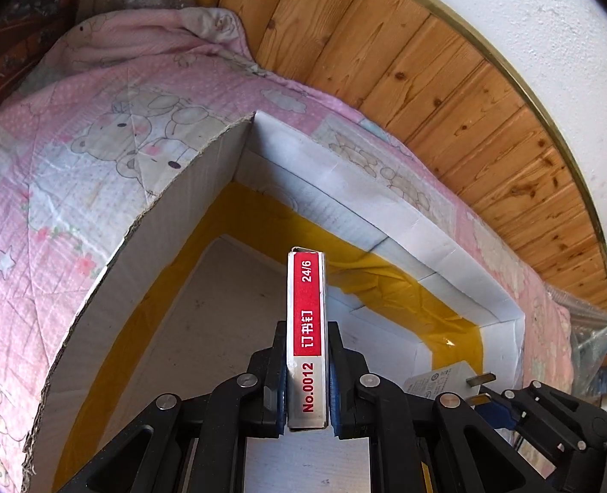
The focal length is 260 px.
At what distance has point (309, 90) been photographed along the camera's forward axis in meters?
0.352

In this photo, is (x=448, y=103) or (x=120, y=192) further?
(x=448, y=103)

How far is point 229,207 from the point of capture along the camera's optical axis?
16.4 centimetres

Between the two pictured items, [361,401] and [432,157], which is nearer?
[361,401]

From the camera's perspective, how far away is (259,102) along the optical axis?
30.0 cm

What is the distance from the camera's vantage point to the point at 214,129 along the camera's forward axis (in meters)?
0.254

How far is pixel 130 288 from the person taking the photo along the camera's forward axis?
81 mm

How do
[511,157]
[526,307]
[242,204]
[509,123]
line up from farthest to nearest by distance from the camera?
[526,307], [511,157], [509,123], [242,204]

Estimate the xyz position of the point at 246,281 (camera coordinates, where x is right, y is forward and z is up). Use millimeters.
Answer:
(-43, 195, -26)

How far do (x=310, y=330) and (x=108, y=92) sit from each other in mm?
349

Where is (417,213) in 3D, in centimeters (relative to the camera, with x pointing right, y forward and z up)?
(5.5, 12.0, 1.7)

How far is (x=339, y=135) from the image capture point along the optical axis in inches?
13.16

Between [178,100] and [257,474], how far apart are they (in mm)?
374

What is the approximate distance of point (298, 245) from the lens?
175mm

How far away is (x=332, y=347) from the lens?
0.095 meters

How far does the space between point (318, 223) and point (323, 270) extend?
0.178ft

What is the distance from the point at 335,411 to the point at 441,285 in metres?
0.112

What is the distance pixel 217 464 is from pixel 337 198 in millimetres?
120

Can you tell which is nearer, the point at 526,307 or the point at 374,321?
the point at 374,321

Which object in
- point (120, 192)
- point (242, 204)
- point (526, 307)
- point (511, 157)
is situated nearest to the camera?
point (242, 204)

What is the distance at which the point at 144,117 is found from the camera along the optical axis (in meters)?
0.225

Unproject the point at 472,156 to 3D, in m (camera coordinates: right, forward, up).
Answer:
(0.273, 0.350, 0.151)

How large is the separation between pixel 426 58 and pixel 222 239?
0.341 metres
